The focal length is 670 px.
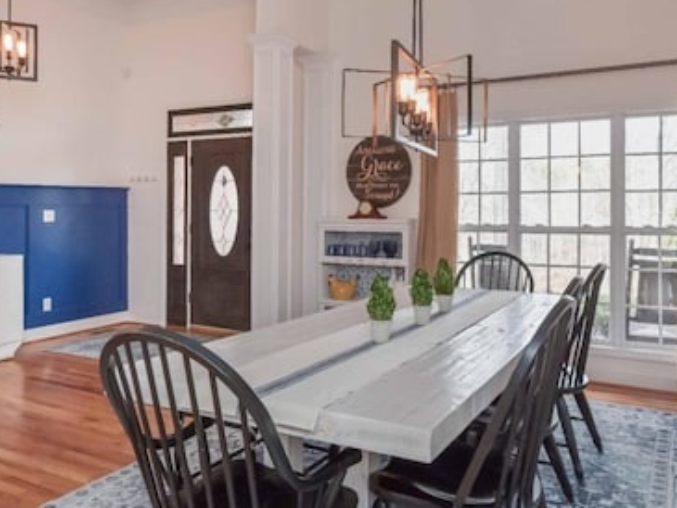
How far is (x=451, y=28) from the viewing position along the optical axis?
519cm

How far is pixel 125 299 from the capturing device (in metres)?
6.83

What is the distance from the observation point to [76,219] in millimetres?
6254

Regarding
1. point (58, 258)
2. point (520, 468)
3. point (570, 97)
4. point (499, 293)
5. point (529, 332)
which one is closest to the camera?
point (520, 468)

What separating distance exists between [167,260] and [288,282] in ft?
6.28

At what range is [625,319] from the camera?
4.82m

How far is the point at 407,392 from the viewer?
71.0 inches

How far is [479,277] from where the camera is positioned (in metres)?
4.88

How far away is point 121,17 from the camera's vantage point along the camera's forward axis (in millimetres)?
6693

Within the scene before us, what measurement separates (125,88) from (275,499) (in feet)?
19.6

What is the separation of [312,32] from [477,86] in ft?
4.57

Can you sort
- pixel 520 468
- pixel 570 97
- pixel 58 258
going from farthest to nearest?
pixel 58 258, pixel 570 97, pixel 520 468

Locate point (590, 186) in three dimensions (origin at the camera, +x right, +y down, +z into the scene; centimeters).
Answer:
(177, -48, 489)

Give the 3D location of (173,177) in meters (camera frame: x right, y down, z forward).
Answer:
(-1.66, -0.77, 6.58)

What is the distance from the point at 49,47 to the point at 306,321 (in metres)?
4.63

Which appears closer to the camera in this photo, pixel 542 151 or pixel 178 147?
pixel 542 151

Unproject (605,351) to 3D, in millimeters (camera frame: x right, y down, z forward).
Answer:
(1852, 680, 4839)

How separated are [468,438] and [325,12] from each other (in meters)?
4.25

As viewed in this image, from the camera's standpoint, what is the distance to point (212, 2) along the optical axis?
629cm

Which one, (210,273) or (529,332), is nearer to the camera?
(529,332)

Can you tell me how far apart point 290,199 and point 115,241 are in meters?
2.40

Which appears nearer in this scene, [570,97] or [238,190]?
[570,97]

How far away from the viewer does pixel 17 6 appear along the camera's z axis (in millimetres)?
5668
